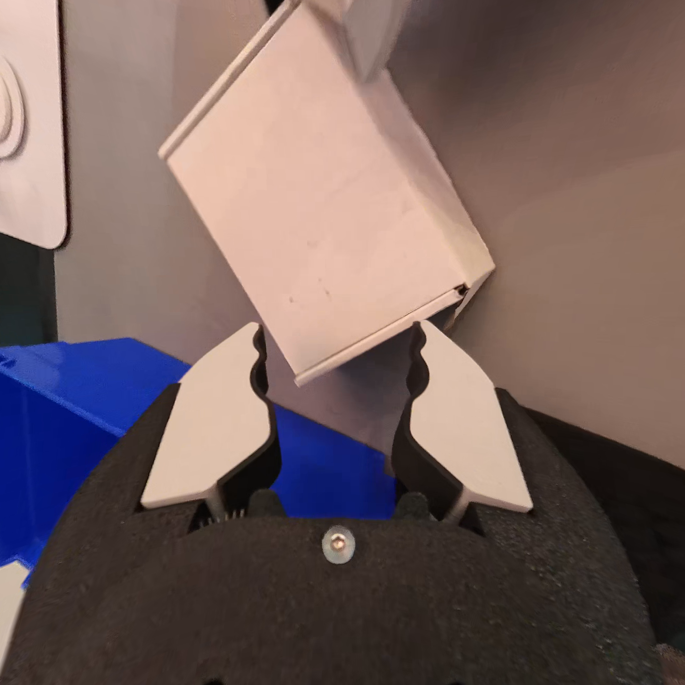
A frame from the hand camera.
Pixel (567, 399) is how far from the camera? Round it.
18 cm.
Give me the range from the camera to pixel (245, 416). Round it.
Close to 8 cm.
Has pixel (341, 54) got more than 20 cm of space between it and the camera? Return a boolean.
false
is pixel (332, 526) more distant from the lens than pixel (51, 244)
Return a boolean.
false
Pixel (236, 381) or pixel (381, 226), farther from camera?
Pixel (381, 226), I'd say.
